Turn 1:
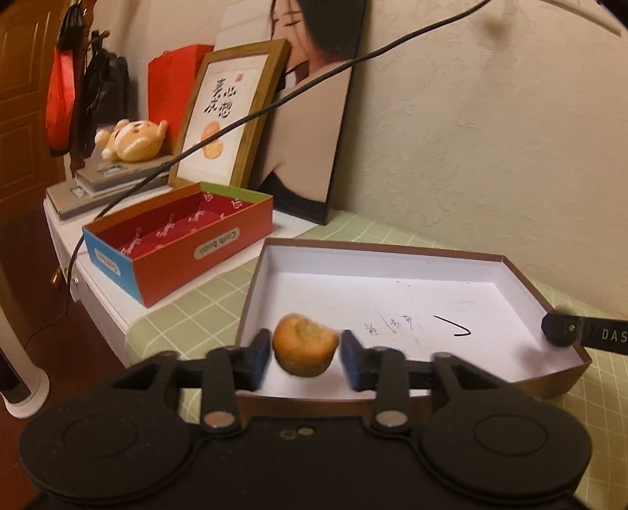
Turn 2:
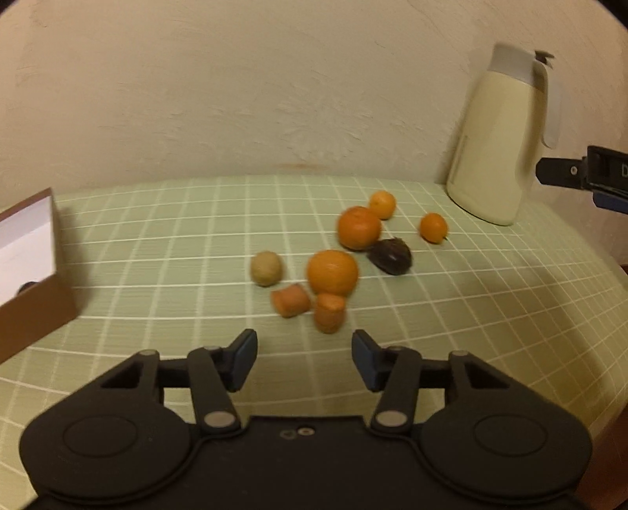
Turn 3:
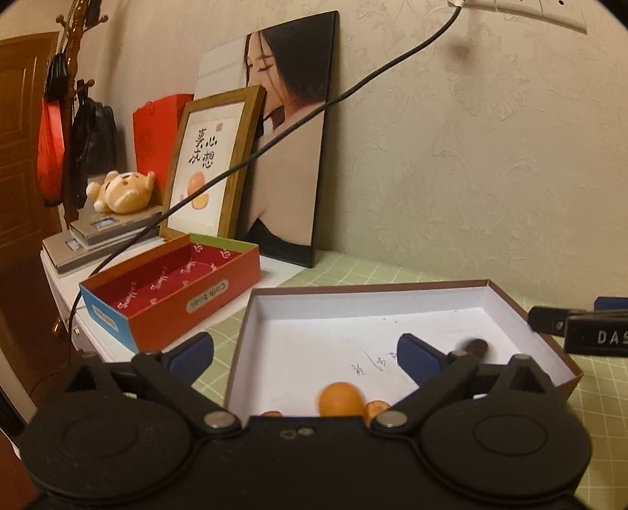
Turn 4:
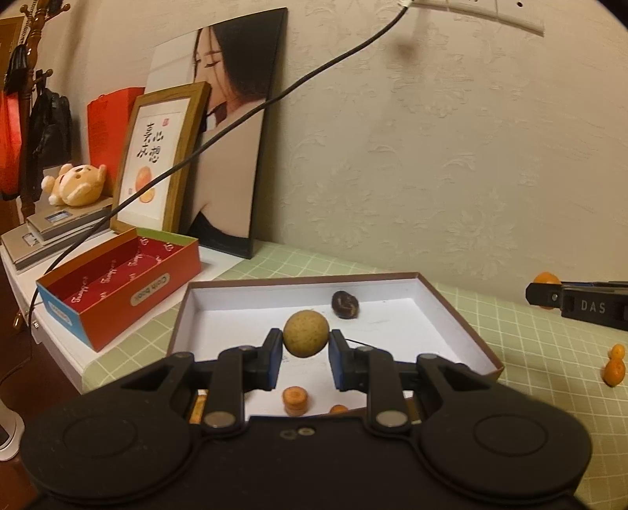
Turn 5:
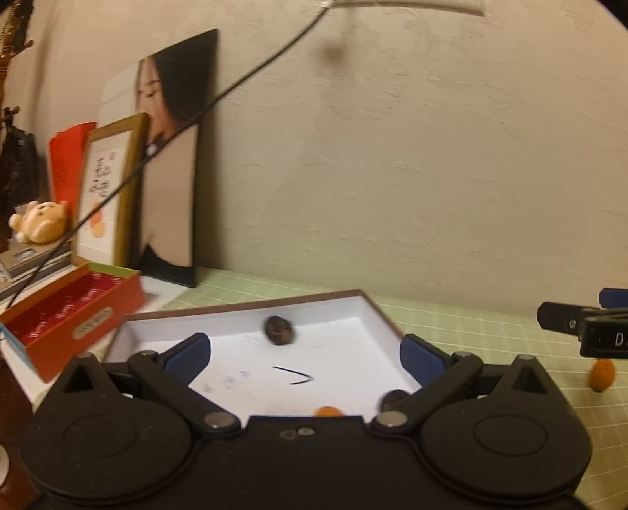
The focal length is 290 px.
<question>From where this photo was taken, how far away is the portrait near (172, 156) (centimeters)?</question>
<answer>46.3 cm</answer>
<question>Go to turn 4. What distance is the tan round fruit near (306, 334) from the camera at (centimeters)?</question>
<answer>14.6 cm</answer>
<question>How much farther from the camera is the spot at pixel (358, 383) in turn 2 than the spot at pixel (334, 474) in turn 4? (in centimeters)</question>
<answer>12.8 cm</answer>
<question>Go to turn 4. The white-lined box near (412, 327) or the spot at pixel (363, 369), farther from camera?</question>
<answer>the white-lined box near (412, 327)</answer>
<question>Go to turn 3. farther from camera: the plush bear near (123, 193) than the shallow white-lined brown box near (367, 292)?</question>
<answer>yes</answer>
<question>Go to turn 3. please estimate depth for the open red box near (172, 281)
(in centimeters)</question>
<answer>46.9 cm</answer>
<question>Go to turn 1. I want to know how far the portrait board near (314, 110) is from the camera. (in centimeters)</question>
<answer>44.8 cm</answer>
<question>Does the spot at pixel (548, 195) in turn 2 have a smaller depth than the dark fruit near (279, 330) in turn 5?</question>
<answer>no</answer>
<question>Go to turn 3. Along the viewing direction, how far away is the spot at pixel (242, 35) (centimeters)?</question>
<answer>51.1 cm</answer>
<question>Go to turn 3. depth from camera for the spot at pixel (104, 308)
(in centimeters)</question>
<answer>28.8 cm</answer>
